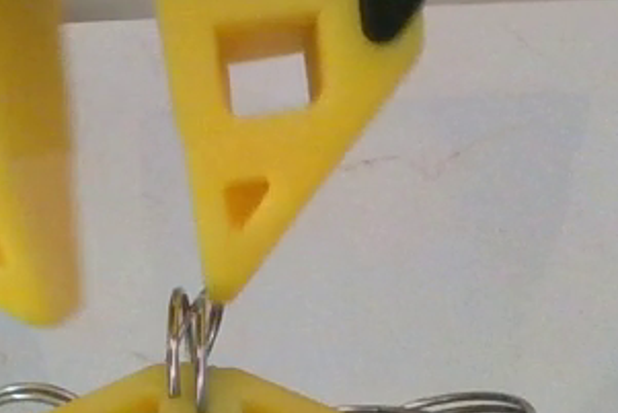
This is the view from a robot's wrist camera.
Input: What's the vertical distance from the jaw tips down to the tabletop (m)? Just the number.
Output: 0.174
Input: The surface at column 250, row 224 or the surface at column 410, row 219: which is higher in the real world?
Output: surface at column 250, row 224
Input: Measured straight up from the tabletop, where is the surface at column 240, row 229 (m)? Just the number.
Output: 0.197
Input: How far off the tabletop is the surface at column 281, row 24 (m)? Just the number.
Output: 0.218
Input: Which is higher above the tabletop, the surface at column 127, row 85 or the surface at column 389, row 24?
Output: surface at column 389, row 24
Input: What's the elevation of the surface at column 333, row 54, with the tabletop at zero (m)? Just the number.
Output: 0.216
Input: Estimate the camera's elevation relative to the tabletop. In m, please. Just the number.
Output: 0.252
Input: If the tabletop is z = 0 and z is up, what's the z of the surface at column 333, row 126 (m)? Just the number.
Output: 0.208
